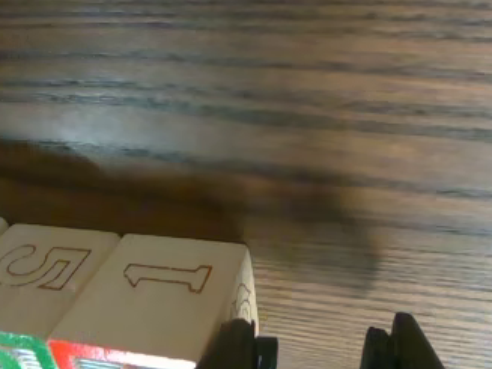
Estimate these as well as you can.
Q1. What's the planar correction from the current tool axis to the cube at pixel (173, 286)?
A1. Jog 0.022m to the left and 0.010m up.

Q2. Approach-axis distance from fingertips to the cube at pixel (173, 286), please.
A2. Close to 0.006m.

